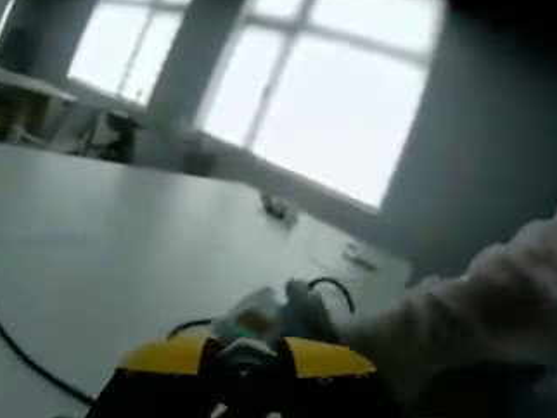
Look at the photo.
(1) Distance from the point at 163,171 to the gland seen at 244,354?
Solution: 5.4 feet.
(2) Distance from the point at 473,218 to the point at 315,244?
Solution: 4.3 feet.
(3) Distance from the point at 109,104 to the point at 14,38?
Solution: 10.5 feet.
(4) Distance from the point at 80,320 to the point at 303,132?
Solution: 8.0 feet.
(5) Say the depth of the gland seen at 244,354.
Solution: 0.3 feet.
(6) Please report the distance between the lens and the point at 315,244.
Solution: 5.0 feet.
